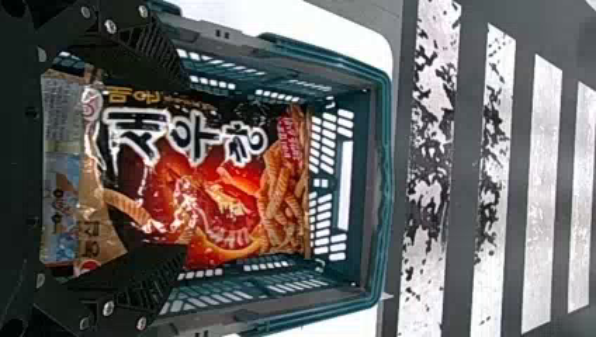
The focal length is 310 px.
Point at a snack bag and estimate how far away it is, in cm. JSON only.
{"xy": [197, 174], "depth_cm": 26.0}
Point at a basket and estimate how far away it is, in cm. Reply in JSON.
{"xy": [259, 296], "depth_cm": 24.5}
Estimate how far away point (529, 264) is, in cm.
244.7
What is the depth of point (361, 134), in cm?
28.4
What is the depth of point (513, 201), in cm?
229.5
